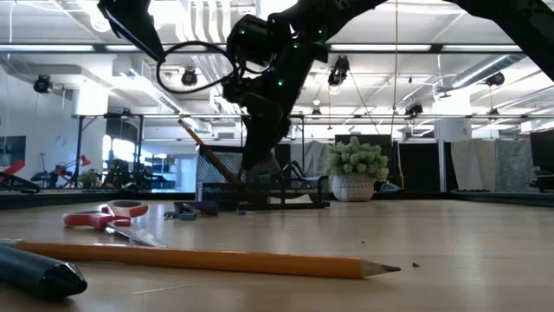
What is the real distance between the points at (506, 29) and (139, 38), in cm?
52.2
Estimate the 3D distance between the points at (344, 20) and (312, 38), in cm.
5.6
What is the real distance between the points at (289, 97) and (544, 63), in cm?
36.1
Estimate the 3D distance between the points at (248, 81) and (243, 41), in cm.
7.0
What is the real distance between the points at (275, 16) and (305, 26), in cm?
4.5
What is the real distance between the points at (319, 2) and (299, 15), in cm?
3.3
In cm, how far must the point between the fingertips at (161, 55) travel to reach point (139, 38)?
3.9
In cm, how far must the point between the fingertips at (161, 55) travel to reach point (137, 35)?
4.3
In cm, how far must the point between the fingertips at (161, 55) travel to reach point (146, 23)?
4.6
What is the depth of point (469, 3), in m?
0.431
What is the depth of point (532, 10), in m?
0.380
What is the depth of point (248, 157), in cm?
42.5
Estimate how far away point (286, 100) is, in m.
0.420
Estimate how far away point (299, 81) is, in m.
0.426
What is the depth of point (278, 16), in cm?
41.4
